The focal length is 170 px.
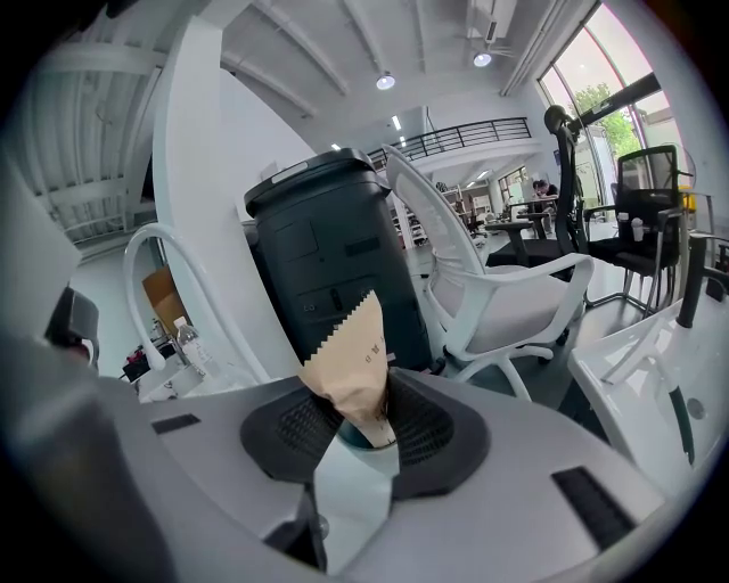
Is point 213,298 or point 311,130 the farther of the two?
point 311,130

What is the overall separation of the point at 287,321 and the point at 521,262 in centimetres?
111.5

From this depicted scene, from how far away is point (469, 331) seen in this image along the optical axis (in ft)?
1.20

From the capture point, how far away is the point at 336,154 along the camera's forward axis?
1.440 feet

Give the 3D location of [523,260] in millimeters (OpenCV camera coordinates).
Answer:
(762, -126, 651)

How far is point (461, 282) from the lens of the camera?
400 millimetres

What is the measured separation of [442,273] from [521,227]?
1.546ft

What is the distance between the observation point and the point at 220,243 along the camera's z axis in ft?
1.48

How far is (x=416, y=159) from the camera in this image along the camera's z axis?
3849 millimetres

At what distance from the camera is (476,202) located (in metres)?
4.52

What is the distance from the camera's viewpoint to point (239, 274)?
1.671 ft

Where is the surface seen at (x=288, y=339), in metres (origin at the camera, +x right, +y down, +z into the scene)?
(-0.335, 0.236, 0.704)

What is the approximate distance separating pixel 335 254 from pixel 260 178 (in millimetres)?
1782

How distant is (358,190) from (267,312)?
542mm

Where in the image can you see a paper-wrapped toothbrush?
(355,347)

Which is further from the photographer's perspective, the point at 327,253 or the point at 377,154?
the point at 377,154

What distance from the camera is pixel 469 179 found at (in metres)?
4.49
